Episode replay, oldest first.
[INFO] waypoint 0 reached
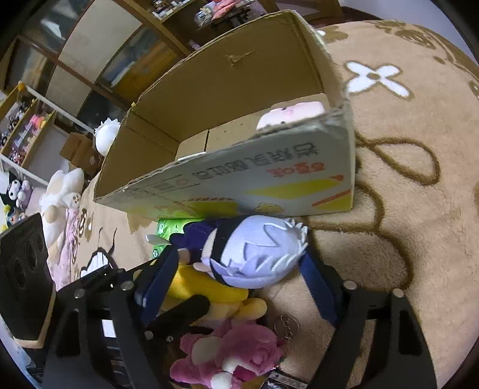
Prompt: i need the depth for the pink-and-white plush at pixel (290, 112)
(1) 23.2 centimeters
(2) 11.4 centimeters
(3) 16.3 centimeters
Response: 2

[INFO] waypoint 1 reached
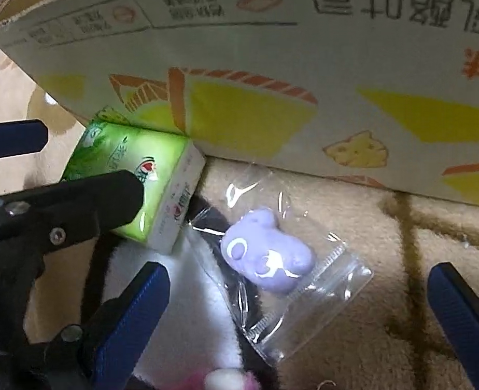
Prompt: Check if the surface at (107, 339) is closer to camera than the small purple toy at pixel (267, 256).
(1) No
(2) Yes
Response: 2

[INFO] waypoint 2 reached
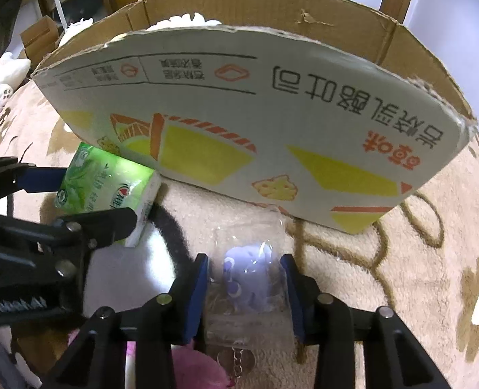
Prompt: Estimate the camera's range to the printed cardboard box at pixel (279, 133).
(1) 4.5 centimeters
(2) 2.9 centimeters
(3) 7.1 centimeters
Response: 3

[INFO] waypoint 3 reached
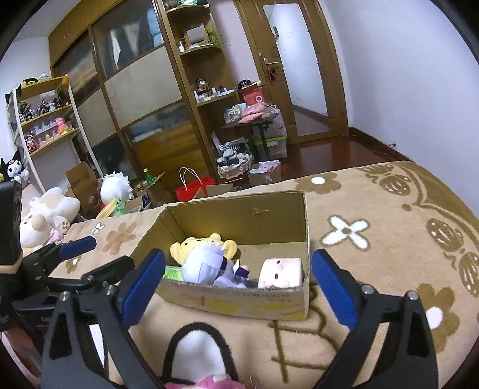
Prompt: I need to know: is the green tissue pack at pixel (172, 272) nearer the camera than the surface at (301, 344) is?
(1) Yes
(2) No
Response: 2

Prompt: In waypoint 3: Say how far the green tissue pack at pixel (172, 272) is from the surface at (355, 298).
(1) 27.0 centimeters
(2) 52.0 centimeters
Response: 1

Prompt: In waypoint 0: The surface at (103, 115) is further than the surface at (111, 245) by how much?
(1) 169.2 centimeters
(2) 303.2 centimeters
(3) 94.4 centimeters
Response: 3

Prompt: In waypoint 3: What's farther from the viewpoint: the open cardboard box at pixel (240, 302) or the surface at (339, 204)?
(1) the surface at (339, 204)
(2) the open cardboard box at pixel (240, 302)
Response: 1

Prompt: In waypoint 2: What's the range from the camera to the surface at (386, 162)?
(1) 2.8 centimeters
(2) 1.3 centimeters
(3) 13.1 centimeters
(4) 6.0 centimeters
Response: 4

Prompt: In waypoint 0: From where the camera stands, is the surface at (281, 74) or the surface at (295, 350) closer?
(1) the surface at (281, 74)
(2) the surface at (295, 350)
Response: 2

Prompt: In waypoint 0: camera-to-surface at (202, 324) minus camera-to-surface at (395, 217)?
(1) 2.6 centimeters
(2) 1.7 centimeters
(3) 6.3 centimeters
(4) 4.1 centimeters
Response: 3

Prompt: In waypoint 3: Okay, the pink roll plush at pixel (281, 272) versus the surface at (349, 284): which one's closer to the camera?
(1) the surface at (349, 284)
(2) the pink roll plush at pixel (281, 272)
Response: 1

